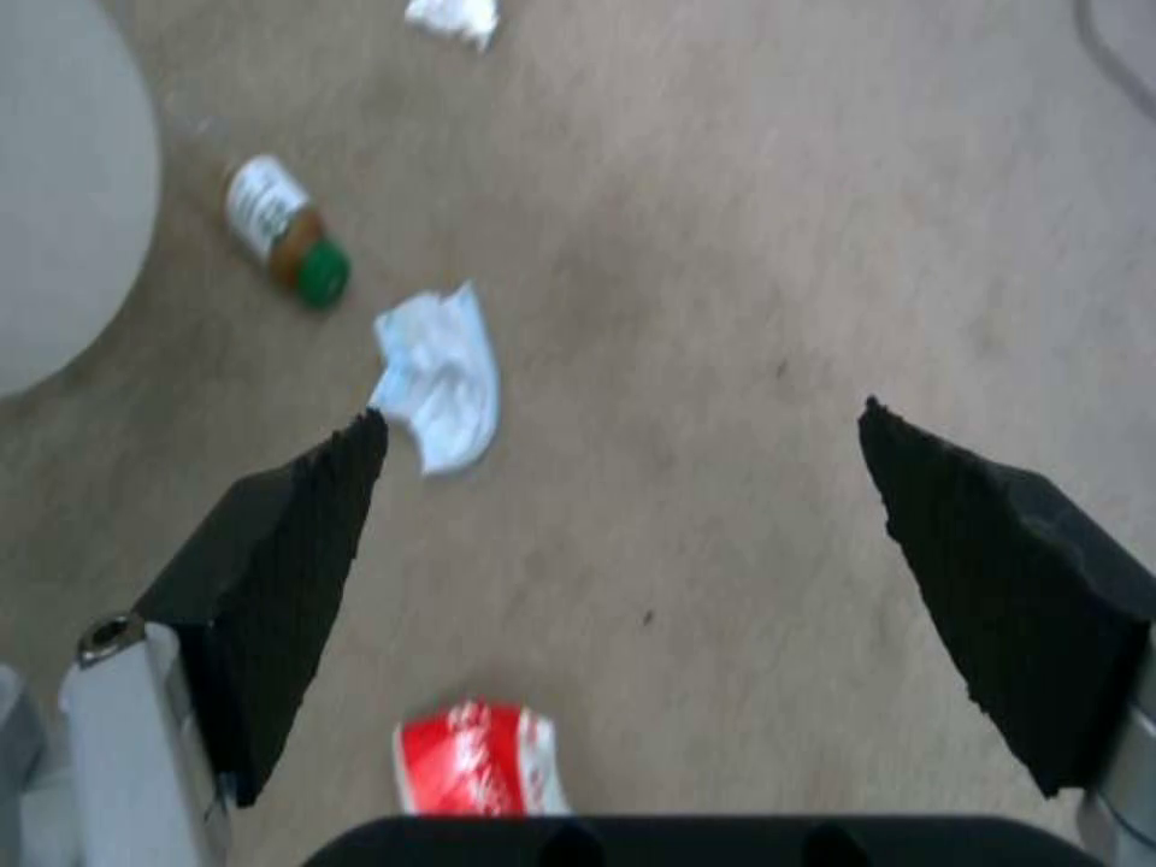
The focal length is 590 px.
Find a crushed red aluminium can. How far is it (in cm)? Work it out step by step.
Position in the image: (476, 760)
Edge pixels: (394, 758), (555, 758)
Apparent size = 555 - 394 = 161 px
Real size ~ 10.7 cm
Distance from the camera = focal length * real size / apparent size = 590 * 10.7 / 161 = 39.2 cm
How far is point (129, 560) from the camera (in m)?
0.40
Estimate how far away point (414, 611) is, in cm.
43.1
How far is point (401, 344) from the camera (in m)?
0.47
